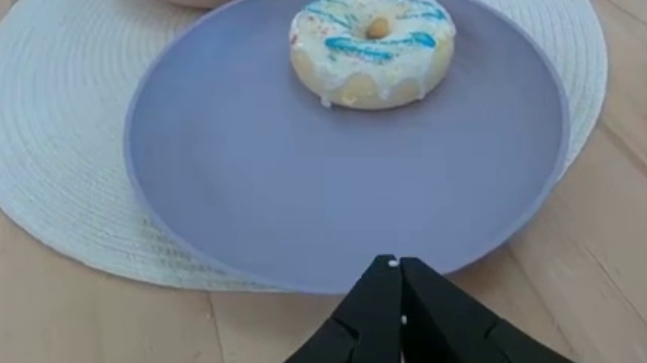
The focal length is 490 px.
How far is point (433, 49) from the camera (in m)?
0.23
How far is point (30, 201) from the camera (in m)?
0.22
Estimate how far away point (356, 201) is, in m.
0.21
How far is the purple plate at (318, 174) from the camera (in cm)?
20.9
